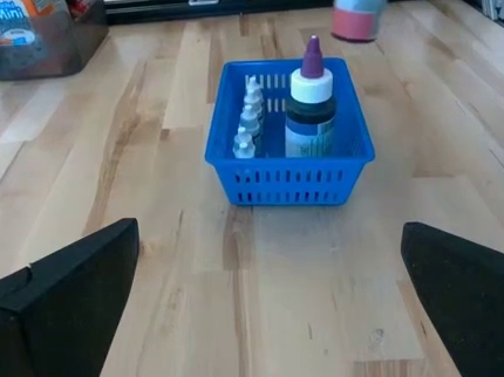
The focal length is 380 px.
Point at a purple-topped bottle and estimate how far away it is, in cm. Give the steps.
Location: (311, 103)
Opposite edges: (291, 95), (333, 97)
Apparent size = sqrt((333 - 291)^2 + (97 - 95)^2) = 42 px
True size ≈ 2.8 cm
Distance from the camera = focal length * true size / apparent size = 380 * 2.8 / 42 = 25.3 cm
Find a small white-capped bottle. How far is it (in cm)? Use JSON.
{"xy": [246, 149], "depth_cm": 28.0}
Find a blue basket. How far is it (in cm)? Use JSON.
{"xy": [274, 179], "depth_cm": 26.8}
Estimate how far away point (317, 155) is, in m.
0.273
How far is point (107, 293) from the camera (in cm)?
8.6
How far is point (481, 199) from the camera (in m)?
0.286
